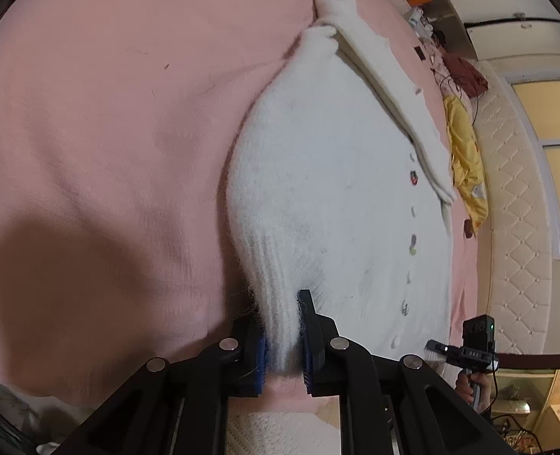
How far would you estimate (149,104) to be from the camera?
0.298 feet

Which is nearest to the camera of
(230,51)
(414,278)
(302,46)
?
(230,51)

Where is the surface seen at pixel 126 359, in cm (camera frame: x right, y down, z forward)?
(-6.7, 5.6, 7.5)

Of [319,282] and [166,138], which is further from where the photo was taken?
[319,282]

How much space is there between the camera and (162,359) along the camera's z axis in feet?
0.21

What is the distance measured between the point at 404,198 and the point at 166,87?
0.27m

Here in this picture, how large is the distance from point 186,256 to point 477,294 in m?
1.09

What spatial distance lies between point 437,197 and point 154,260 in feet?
1.55

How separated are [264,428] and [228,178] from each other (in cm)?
13.3

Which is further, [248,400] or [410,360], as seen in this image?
[248,400]

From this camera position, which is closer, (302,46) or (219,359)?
(219,359)

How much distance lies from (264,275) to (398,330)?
0.21 metres

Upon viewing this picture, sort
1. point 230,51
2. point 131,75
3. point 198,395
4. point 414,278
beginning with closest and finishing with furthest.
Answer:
point 198,395 → point 131,75 → point 230,51 → point 414,278

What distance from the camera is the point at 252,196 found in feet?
0.35

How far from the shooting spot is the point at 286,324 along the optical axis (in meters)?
0.09

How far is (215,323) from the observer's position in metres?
0.10

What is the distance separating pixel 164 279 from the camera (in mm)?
91

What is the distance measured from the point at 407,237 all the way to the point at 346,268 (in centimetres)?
13.6

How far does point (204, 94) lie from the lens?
4.35 inches

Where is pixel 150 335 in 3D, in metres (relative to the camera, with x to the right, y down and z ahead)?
(-0.057, 0.047, 0.085)

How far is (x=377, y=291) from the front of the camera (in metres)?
0.20

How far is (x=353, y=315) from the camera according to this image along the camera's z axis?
0.554 feet

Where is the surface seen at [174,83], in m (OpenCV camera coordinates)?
(-0.055, -0.076, 0.099)
